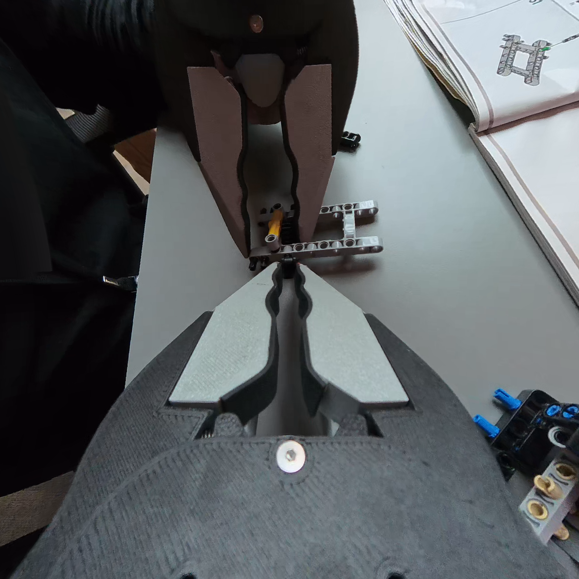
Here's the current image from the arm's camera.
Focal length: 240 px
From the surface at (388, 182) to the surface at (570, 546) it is 18.8cm.
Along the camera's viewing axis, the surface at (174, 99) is 12.2cm out.
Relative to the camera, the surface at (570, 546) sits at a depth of 7.8cm.
